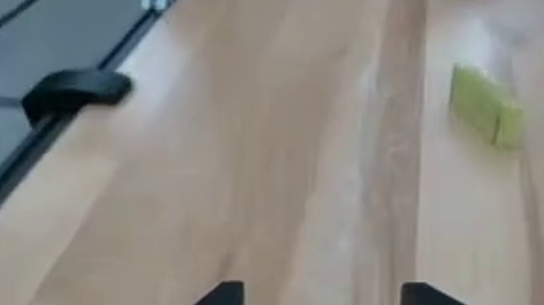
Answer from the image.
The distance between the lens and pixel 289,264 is 23.1 centimeters.
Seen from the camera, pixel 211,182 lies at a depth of 27.7 centimeters.
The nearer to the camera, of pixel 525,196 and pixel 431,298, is pixel 431,298.
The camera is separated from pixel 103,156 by 30.2 centimeters.
